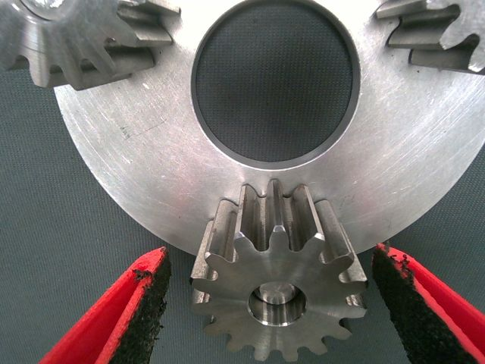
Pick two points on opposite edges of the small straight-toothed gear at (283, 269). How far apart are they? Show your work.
Actual size ≈ 4.7 cm
Edge pixels: (198, 312), (347, 238)
Size in pixels = √((347 − 198)² + (312 − 238)²) = 166 px
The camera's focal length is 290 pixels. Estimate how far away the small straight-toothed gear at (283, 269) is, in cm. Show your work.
Distance = focal length × actual size ÷ size in pixels = 290 × 4.7 ÷ 166 = 8.2 cm
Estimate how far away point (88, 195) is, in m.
0.111
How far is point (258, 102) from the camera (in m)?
0.093
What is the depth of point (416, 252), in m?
0.118
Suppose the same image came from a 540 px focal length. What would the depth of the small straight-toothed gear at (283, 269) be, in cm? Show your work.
Distance = focal length × actual size ÷ size in pixels = 540 × 4.7 ÷ 166 = 15.3 cm
